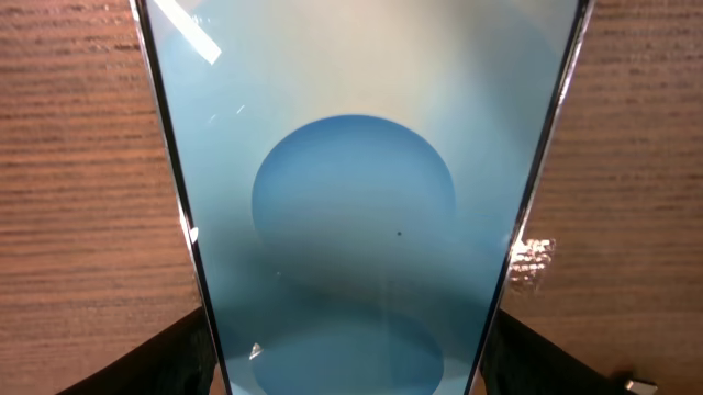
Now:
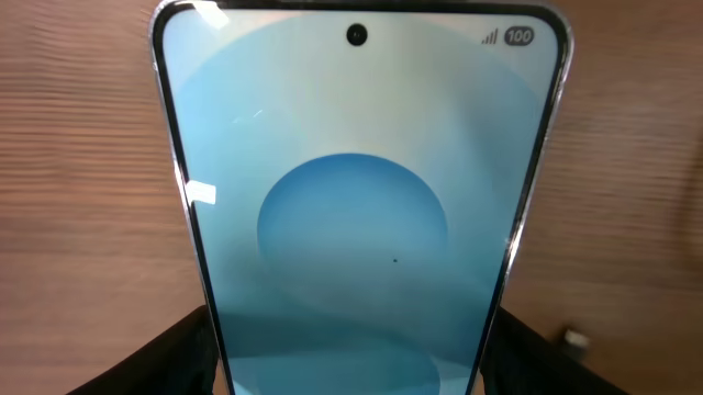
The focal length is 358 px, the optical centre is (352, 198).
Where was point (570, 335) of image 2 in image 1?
[633, 384]
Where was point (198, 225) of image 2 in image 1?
moved
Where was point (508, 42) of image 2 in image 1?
out of view
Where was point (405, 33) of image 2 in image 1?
out of view
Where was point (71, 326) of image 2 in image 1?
out of view
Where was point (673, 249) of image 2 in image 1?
out of view
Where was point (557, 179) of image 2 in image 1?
[611, 157]
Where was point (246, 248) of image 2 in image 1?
moved
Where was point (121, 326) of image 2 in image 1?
out of view
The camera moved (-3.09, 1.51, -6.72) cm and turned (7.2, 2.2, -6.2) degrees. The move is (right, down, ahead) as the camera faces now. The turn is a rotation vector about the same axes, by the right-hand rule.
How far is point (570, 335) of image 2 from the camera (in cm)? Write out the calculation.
Match in image 1: (633, 384)
Lens distortion: small
With the camera's turn undone = (633, 384) rotated by (-7.2, -2.2, 6.2) degrees = (608, 470)
Shift in y = 470 - 335 = 135 px
Pixels from centre = 470 - 198 = 272 px
Depth = (focal length · move down - pixels from centre · move ahead) / shift = (358 · 1.51 - 272 · (-6.72)) / 135 = (540.58 - (-1827.84)) / 135 = 2368.42 / 135 = 17.5 cm
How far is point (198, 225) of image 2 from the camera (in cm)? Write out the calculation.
Match in image 1: it moved, so can't triangulate
Depth by eye ≈ 7.7 cm
